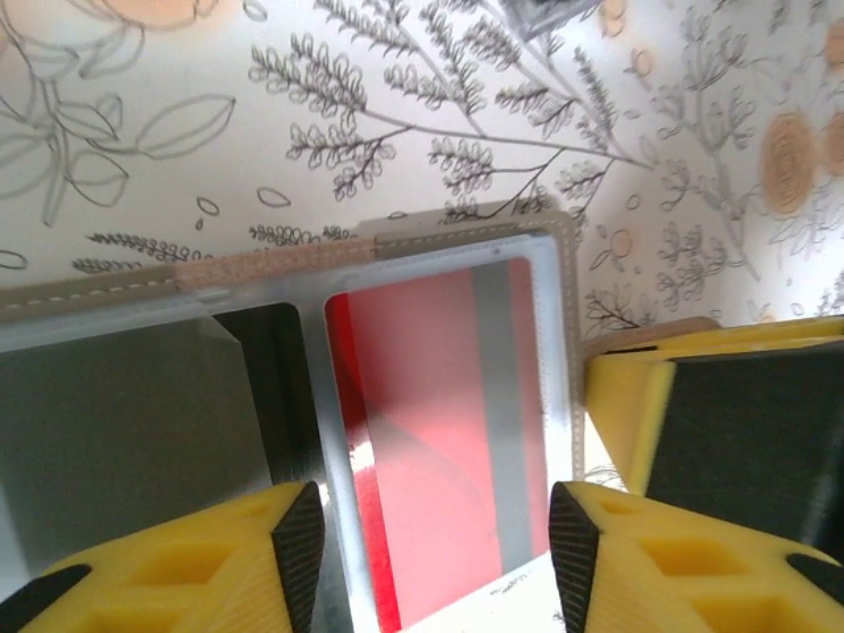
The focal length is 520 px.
in the cam frame, jaws up or down toward the dark card located at (x=257, y=384)
(A) up
(B) down
A

Tell me which way, left or right, the TCP should go for the dark card located at (x=257, y=384).
(A) right
(B) left
B

How distant is the red credit card located at (x=435, y=435) from the gripper fingertips?
(A) 1.2 in
(B) 0.6 in
(C) 2.6 in
A

